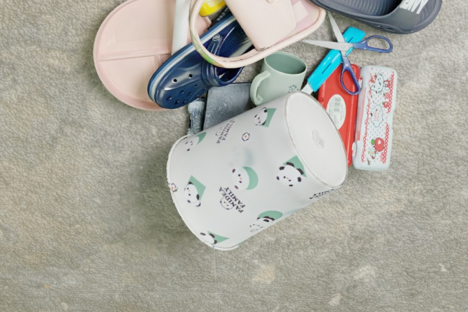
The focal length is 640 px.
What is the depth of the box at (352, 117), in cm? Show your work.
Edges: (354, 65), (355, 168)
True span across the view ≈ 19.7 cm
Span in the image = sqrt((355 - 354)^2 + (168 - 65)^2) = 103 px
Distance from the camera = focal length * true span / span in the image = 640 * 19.7 / 103 = 122.4 cm
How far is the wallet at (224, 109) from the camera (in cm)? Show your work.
Edges: (202, 129), (250, 83)
True span across the view ≈ 13.0 cm
Span in the image = sqrt((250 - 202)^2 + (129 - 83)^2) = 66 px
Distance from the camera = focal length * true span / span in the image = 640 * 13.0 / 66 = 126.1 cm
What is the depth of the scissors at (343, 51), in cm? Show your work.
Edges: (304, 42), (391, 42)
True span across the view ≈ 16.0 cm
Span in the image = 391 - 304 = 87 px
Distance from the camera = focal length * true span / span in the image = 640 * 16.0 / 87 = 117.7 cm
